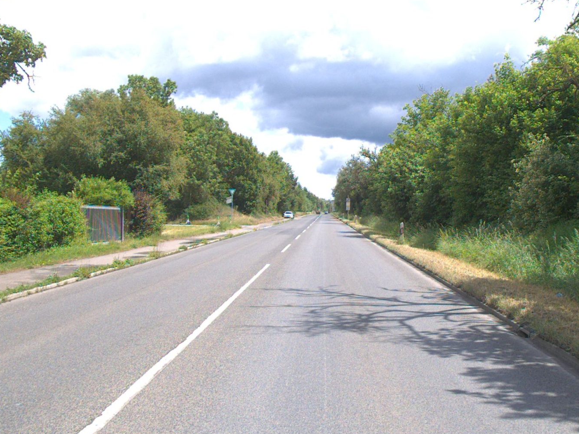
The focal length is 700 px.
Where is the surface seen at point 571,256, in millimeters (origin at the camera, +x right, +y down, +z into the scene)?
(6832, 924, 16494)

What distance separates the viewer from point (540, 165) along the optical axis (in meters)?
23.0

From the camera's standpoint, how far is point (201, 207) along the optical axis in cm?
7848

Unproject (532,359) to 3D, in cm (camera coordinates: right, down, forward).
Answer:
(257, 144, 724)

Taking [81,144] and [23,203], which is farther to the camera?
[81,144]

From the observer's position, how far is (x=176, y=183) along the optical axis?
40.9m

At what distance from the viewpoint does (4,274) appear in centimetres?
1845

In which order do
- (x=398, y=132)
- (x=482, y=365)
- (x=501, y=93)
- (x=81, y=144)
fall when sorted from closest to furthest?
(x=482, y=365)
(x=501, y=93)
(x=81, y=144)
(x=398, y=132)

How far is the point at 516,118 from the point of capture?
26.8m

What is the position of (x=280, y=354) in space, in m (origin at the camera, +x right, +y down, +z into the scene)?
(-0.09, 1.45, 7.75)

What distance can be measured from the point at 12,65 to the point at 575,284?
525 inches

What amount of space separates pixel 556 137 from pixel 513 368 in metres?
20.8

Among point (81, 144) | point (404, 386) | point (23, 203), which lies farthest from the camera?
point (81, 144)

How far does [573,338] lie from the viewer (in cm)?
757

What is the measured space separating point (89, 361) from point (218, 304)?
4325mm

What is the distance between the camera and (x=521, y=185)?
23.8 metres

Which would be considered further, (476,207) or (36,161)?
(36,161)

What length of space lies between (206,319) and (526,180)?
17010 mm

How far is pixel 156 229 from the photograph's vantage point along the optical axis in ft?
125

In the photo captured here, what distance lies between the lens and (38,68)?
1713 centimetres

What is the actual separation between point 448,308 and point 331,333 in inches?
119

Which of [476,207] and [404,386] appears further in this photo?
[476,207]

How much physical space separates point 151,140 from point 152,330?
97.7 ft
